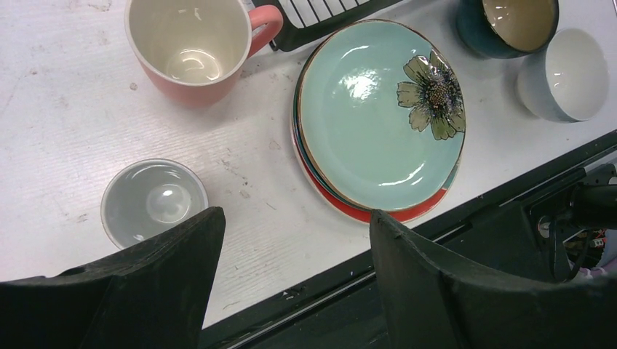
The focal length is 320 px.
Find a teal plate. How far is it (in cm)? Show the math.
Location: (380, 109)
Opposite edges: (350, 24), (411, 207)
Span in pixels = sqrt((411 - 350)**2 + (207 - 24)**2) = 193 px
Actual span ~ 19.9 cm
Depth = focal length * actual span / span in pixels = 320 * 19.9 / 193 = 33.0 cm
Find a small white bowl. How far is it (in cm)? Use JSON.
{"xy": [562, 83], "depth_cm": 43.2}
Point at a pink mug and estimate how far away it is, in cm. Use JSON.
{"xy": [193, 41], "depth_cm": 29.1}
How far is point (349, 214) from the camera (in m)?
0.32
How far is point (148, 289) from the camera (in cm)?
8.0
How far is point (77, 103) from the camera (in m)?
0.28
